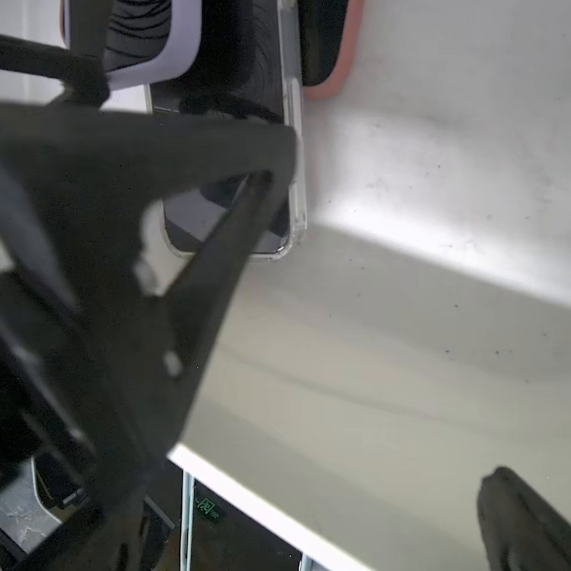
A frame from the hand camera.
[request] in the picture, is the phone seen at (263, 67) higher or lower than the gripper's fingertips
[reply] Higher.
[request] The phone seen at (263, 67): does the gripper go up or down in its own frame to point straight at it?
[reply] up
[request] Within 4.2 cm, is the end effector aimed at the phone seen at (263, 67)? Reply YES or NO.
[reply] NO.
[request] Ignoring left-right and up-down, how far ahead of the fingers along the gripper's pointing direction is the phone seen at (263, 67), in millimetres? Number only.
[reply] 108
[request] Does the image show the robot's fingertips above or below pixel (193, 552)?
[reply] Above.
